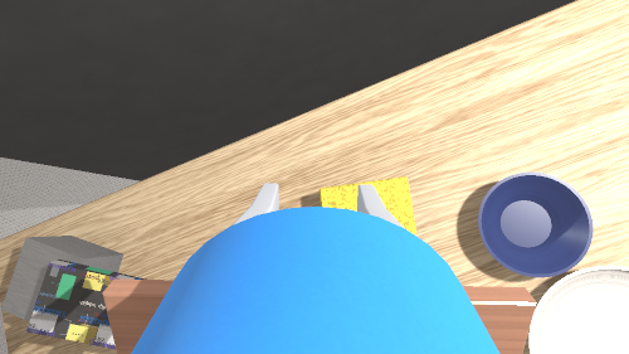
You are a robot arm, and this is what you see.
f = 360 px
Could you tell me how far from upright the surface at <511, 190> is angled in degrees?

48

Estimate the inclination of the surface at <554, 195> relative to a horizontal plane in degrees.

42

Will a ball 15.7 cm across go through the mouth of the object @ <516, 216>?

No

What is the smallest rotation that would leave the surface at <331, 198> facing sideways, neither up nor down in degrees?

90

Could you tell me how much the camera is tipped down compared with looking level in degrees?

77

